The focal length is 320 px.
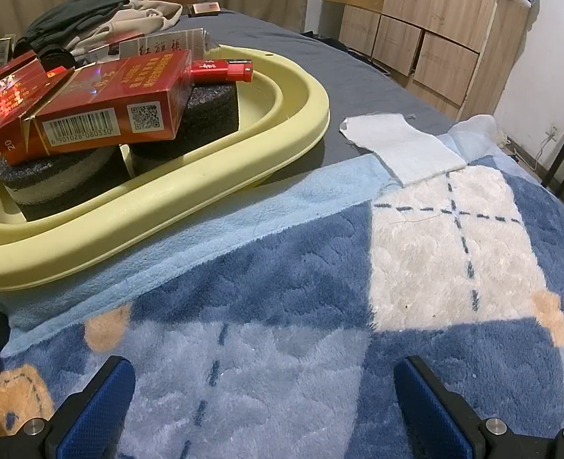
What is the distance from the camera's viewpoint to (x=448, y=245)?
0.137 metres

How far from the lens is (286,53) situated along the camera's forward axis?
0.343 m

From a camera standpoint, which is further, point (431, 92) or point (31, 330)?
point (431, 92)

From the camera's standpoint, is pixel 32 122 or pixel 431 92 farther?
pixel 431 92

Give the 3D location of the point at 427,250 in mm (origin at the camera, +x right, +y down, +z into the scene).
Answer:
(66, 8, 135)

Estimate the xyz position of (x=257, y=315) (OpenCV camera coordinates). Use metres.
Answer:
(-0.009, 0.030, 0.110)

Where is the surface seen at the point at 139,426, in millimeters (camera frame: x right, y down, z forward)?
(-44, 60, 79)

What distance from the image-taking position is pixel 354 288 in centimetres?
12.0

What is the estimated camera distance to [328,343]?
0.104 metres

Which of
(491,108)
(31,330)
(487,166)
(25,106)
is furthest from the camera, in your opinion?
(491,108)

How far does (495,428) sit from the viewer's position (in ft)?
0.192

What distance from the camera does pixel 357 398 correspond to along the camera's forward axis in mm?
90

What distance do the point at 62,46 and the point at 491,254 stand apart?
0.565 m

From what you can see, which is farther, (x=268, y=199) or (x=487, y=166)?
(x=487, y=166)

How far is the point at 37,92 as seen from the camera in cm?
13.5

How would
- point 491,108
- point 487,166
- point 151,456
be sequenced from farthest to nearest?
point 491,108 > point 487,166 > point 151,456

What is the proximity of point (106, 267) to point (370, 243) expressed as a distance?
0.112 meters

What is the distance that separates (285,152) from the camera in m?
0.158

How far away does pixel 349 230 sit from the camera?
14.1 centimetres

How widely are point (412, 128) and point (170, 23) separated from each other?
1.525 feet

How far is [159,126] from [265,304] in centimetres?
8.7

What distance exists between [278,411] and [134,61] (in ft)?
0.613

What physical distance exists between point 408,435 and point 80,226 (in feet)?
0.462
